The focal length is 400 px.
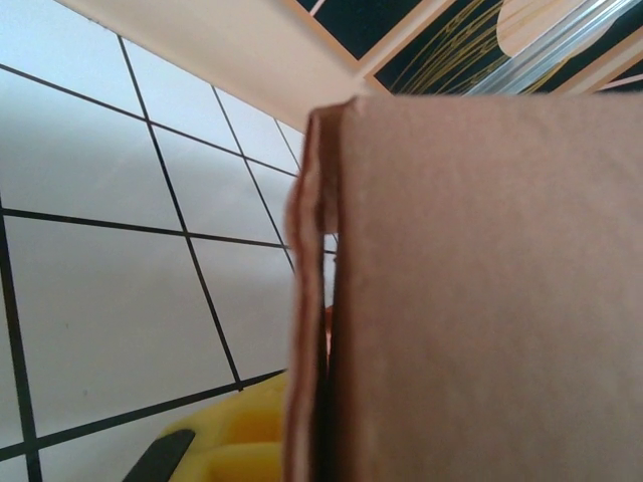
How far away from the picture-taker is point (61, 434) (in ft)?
0.472

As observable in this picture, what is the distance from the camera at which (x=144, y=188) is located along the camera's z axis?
0.814 ft

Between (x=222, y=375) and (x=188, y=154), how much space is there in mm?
175

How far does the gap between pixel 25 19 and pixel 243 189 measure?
17.9 centimetres

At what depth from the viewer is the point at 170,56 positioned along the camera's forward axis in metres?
0.373

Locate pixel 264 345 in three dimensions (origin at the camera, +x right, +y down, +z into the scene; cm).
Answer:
(-3.5, 6.5, 25.1)

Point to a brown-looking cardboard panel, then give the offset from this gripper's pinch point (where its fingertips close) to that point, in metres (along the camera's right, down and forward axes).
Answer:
[482, 302], offset (0.022, -0.026, -0.036)

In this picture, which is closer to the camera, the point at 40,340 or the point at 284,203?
the point at 40,340

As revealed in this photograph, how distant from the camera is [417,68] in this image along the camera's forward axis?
58.0cm

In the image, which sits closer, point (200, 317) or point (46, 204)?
point (46, 204)

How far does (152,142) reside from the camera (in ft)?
0.920

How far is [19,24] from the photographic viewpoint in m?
0.246

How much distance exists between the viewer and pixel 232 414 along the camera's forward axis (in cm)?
7.0

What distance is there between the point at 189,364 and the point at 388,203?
17.1 centimetres

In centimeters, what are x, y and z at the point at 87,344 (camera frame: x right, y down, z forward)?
(-9.9, 4.4, 16.9)

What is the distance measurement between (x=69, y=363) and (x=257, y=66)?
382mm

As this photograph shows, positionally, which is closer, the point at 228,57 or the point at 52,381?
the point at 52,381

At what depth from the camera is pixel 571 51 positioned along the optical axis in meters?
0.637
